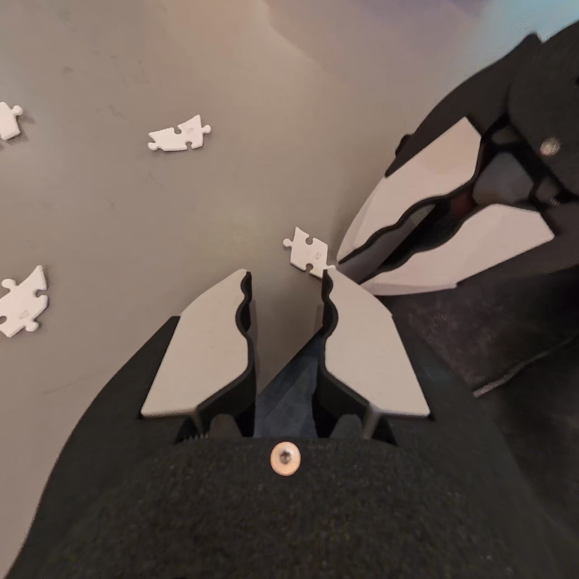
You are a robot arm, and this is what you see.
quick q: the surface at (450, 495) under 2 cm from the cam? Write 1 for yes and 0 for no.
0
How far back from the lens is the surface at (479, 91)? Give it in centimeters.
Roughly 11.0 cm
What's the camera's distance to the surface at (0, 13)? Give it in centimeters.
Roughly 19.0 cm
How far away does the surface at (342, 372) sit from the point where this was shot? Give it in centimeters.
Roughly 7.1 cm
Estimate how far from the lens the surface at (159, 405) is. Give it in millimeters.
Roughly 63 mm
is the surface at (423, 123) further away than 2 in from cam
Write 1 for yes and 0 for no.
1
